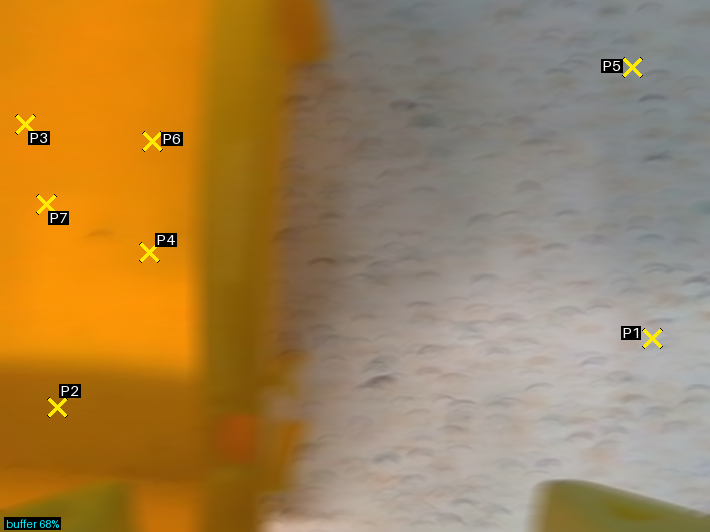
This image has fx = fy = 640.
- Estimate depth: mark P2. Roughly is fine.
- 170 mm
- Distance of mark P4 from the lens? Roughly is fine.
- 171 mm
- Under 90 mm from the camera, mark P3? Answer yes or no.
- no
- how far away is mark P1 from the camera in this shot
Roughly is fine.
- 165 mm
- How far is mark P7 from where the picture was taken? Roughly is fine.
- 173 mm
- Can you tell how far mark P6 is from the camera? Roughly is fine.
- 173 mm
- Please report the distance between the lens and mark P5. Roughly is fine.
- 170 mm
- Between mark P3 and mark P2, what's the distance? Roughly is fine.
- 79 mm
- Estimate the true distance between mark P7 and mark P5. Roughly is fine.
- 162 mm
